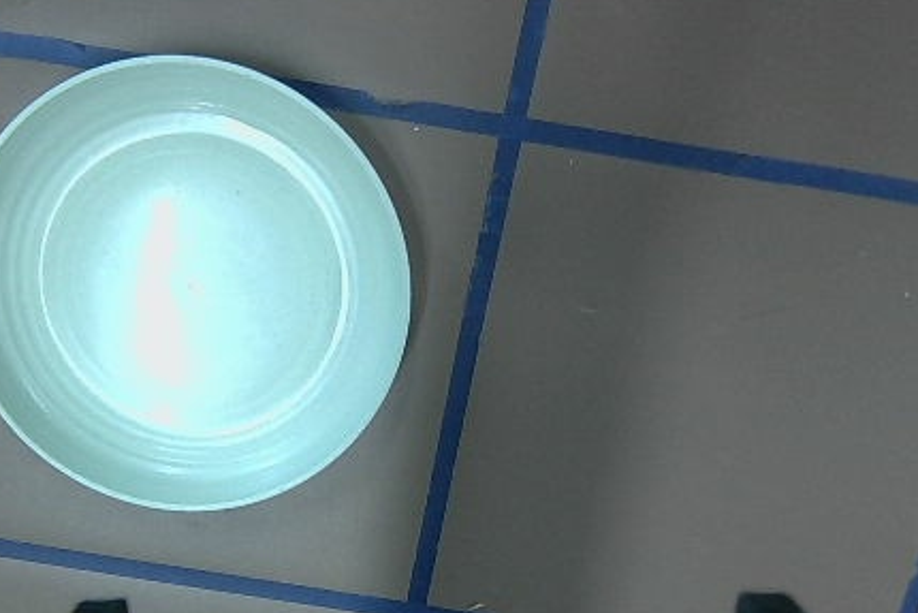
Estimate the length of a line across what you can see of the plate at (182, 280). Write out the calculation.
Physical span ≈ 19.7 cm
Edges: (181, 56), (181, 509)
Apparent span = 509 − 56 = 453 px
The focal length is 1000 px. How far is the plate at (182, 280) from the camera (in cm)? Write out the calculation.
Distance = focal length × physical span ÷ apparent span = 1000 × 19.7 ÷ 453 = 43.5 cm
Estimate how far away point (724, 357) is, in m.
0.456
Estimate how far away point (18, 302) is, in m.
0.443
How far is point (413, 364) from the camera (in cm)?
46.1
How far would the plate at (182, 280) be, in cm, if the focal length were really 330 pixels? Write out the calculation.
Distance = focal length × physical span ÷ apparent span = 330 × 19.7 ÷ 453 = 14.4 cm
